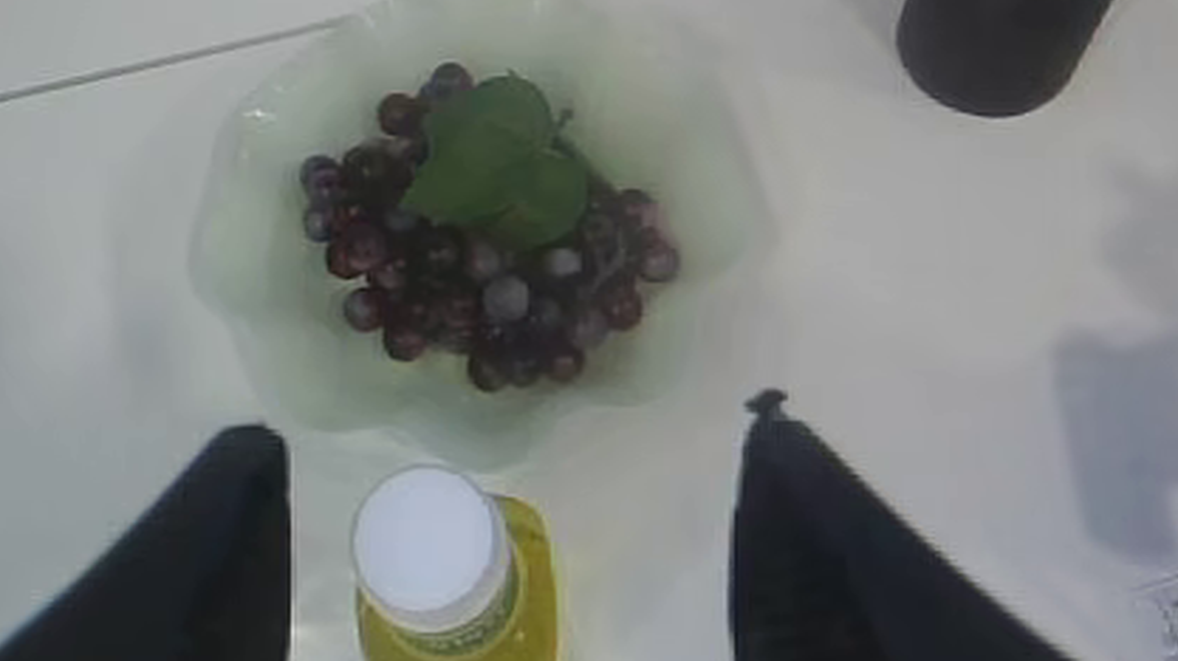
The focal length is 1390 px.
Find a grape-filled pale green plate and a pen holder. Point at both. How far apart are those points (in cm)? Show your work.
Grape-filled pale green plate: at (637, 83), depth ≈ 60.5 cm
Pen holder: at (987, 40), depth ≈ 57.5 cm
Gap in the image plane ≈ 14.2 cm
Depth gap = 60.5 - 57.5 = 3.0 cm
Total distance = sqrt(gap in the image plane^2 + depth gap^2) = sqrt(14.2^2 + 3.0^2) = 14.5 cm
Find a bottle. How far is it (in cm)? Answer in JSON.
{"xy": [456, 557], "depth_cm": 35.5}
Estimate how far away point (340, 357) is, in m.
0.574
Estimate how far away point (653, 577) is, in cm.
54.3
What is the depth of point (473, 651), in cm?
38.9
